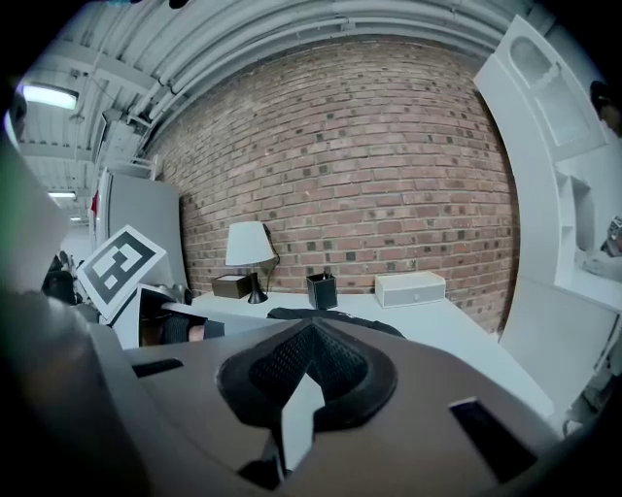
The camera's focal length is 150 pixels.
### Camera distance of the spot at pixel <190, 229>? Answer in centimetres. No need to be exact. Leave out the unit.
91

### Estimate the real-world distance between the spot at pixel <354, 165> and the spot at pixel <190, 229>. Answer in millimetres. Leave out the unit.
1170

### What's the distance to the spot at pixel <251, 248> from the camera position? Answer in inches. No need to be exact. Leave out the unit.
23

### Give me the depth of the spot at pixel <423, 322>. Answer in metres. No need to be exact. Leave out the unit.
0.35

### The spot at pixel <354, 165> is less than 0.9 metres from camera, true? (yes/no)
yes

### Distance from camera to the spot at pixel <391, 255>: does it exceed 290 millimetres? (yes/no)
yes

